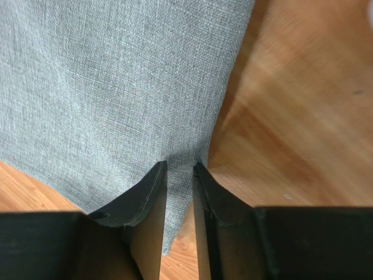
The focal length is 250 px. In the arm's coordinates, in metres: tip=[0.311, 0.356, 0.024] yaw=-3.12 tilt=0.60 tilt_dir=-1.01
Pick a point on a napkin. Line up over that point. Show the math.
Napkin: pixel (80, 87)
Spot straight below the gripper: (180, 165)
Error right in the picture ≈ -0.065 m
Error up in the picture ≈ 0.043 m
Picture right, in the arm's axes = (cos(yaw), sin(yaw)) = (cos(-3.12), sin(-3.12)) = (-1.000, -0.022)
Picture up, in the arm's axes = (-sin(yaw), cos(yaw)) = (0.022, -1.000)
Move = error right · picture right + error up · picture up = -0.065 · (-1.000, -0.022) + 0.043 · (0.022, -1.000) = (0.066, -0.042) m
New position = tip + move = (0.311, 0.356) + (0.066, -0.042) = (0.377, 0.314) m
Length of the move = √(0.066² + (-0.042)²) = 0.078 m
Lined up before the move (within 0.02 m)? 0.078 ≥ 0.02, so no
